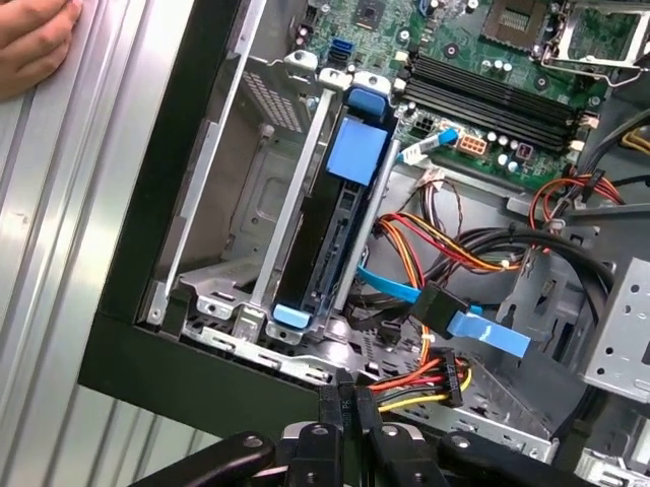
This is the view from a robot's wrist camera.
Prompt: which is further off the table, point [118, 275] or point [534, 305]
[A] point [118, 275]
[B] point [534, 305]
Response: [A] point [118, 275]

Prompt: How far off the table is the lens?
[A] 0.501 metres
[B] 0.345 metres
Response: [B] 0.345 metres

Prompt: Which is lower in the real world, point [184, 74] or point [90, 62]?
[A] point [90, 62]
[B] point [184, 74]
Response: [A] point [90, 62]

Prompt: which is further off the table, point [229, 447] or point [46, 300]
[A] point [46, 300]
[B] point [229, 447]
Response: [B] point [229, 447]

